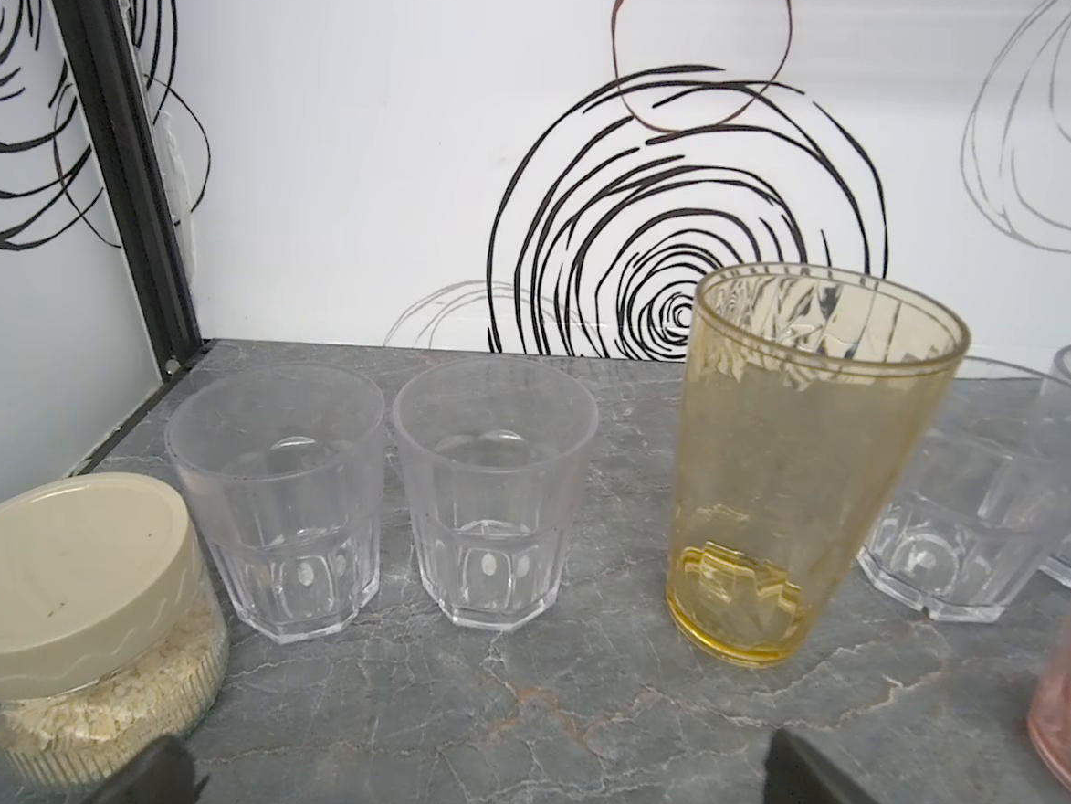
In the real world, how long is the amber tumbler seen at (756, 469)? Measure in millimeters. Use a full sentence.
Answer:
The longest measurement of the amber tumbler seen at (756, 469) is around 152 mm.
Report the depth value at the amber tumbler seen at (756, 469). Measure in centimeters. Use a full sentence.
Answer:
From the viewpoint of this photo, the amber tumbler seen at (756, 469) is 20.9 cm away.
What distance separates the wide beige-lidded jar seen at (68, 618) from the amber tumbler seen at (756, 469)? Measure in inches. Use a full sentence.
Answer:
The distance of the wide beige-lidded jar seen at (68, 618) from the amber tumbler seen at (756, 469) is about 8.8 in.
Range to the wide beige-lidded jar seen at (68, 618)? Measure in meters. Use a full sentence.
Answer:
From the viewpoint of this photo, the wide beige-lidded jar seen at (68, 618) is 0.185 m away.
